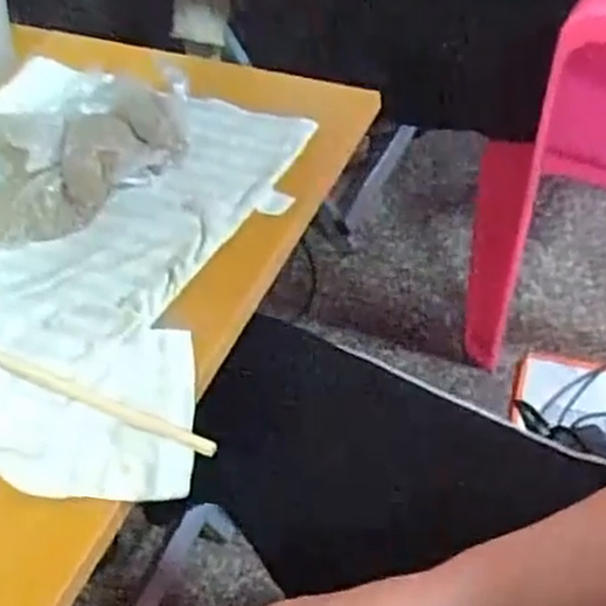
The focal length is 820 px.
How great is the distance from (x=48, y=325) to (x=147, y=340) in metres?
0.069

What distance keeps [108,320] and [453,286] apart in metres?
0.753

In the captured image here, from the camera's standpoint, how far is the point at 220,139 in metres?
0.592

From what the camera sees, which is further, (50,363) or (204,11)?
(204,11)

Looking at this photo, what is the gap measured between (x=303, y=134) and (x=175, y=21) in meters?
0.444

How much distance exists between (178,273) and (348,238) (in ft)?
2.282

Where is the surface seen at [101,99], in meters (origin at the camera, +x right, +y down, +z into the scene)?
(-0.139, -0.140, 0.574)

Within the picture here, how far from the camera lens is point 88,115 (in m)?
0.568

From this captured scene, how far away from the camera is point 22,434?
0.436m

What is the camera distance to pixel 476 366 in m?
1.071

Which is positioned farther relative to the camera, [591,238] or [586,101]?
[591,238]

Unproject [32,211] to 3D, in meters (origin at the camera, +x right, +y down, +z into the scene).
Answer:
(-0.178, -0.059, 0.541)

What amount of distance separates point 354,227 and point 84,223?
68.0cm

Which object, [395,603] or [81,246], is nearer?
[395,603]

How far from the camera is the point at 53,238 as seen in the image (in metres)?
0.537

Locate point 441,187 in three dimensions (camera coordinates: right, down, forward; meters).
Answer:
(0.205, -0.170, 1.225)

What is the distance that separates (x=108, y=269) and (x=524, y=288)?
0.740 m

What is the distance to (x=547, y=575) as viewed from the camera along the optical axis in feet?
1.126

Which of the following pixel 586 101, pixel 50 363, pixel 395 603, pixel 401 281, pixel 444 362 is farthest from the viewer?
pixel 401 281

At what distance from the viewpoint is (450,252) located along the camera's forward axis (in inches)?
46.79

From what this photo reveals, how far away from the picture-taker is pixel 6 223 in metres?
0.545

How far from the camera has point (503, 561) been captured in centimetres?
35.1

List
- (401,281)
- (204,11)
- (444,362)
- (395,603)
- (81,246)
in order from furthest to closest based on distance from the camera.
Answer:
1. (401,281)
2. (444,362)
3. (204,11)
4. (81,246)
5. (395,603)
